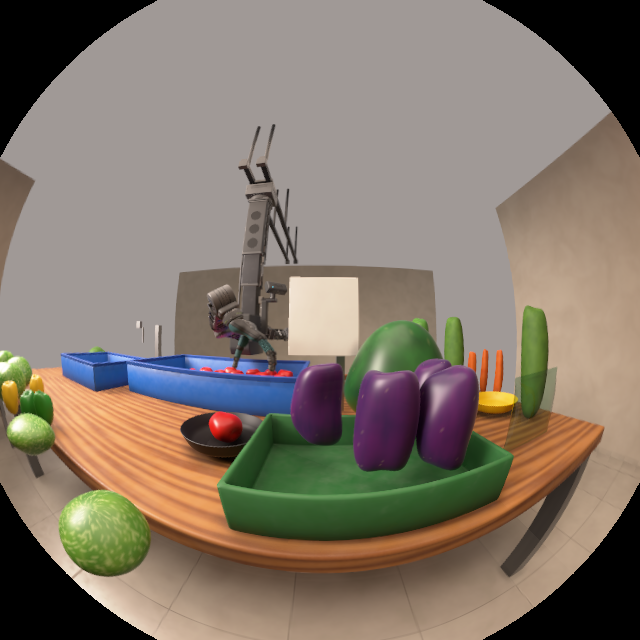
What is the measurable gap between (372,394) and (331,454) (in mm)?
324

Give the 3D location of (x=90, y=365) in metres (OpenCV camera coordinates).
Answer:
(-1.289, 0.256, 0.699)

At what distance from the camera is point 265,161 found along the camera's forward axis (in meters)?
1.218

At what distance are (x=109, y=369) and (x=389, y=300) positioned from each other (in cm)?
565.0

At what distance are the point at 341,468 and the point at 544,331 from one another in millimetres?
902

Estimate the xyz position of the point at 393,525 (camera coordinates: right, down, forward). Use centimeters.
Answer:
(12.4, 34.7, 23.2)

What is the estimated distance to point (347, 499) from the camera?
24.0cm

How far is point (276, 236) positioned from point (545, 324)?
2.713 metres

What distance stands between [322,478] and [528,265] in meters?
3.132

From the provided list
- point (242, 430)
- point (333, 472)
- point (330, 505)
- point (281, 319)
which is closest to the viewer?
point (330, 505)

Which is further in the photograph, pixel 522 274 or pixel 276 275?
pixel 276 275

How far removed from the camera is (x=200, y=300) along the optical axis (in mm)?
5540

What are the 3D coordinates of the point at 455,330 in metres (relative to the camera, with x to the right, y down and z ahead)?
(0.795, 0.062, 1.097)

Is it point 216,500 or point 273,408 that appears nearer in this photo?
point 216,500

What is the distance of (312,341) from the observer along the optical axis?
0.909 meters

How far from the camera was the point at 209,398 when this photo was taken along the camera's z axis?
0.873 meters

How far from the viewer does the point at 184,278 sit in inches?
220.49

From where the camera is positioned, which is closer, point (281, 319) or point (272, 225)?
point (272, 225)

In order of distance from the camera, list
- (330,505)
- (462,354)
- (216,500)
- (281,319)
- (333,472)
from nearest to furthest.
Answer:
(330,505)
(216,500)
(333,472)
(462,354)
(281,319)

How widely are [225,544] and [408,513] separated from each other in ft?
1.029

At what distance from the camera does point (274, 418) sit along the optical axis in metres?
0.604

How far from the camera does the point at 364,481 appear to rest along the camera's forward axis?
402 millimetres

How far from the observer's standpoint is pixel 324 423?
0.450 m
